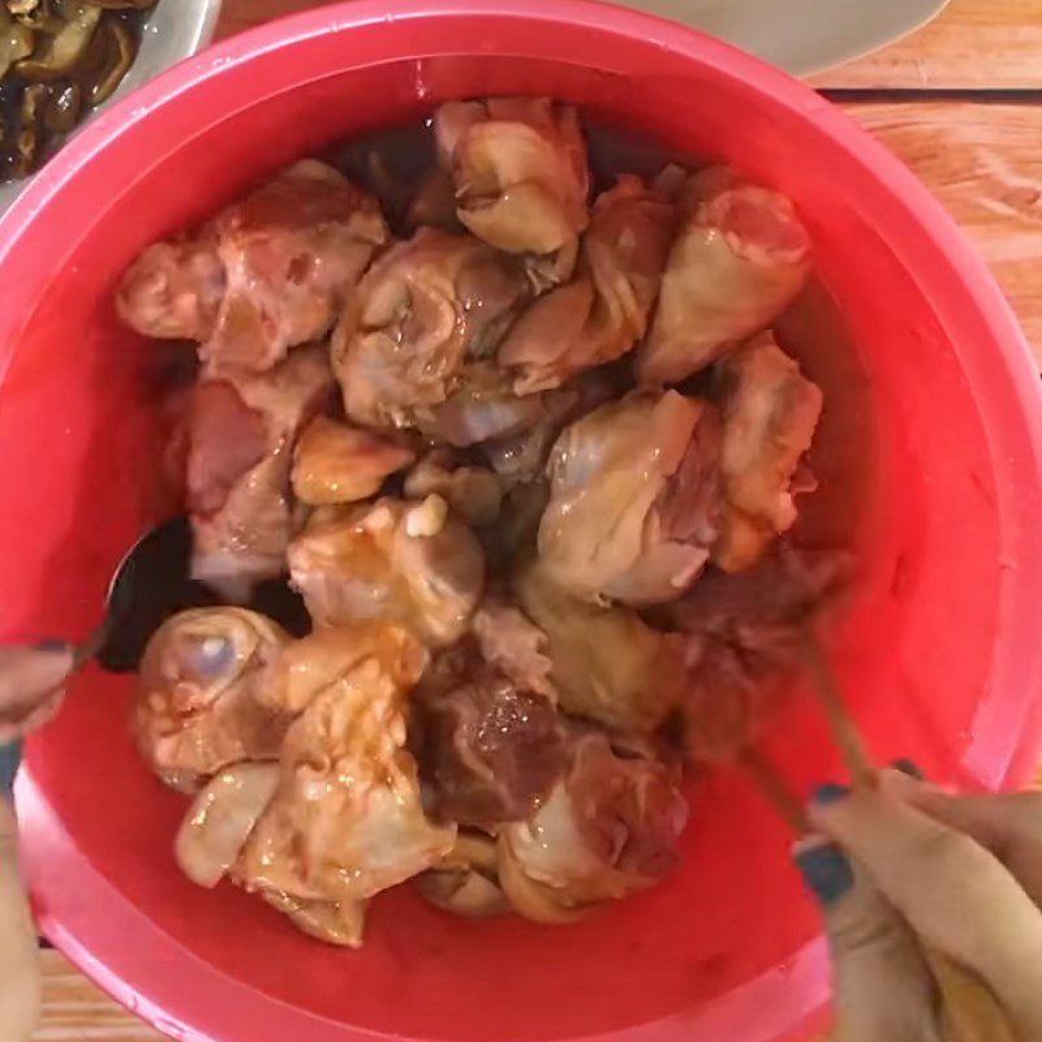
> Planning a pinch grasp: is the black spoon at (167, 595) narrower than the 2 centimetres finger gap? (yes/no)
No
